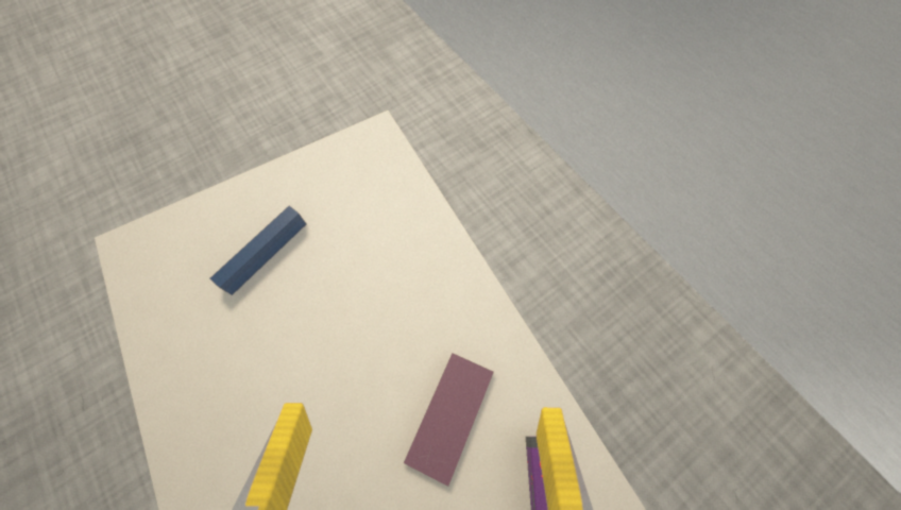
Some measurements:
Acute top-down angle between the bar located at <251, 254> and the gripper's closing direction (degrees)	52°
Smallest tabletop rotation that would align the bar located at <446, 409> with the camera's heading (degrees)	26°
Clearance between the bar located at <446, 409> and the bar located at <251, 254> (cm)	12.6cm
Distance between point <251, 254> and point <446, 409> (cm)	14.5cm
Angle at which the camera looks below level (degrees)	67°
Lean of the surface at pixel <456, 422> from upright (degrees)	90°
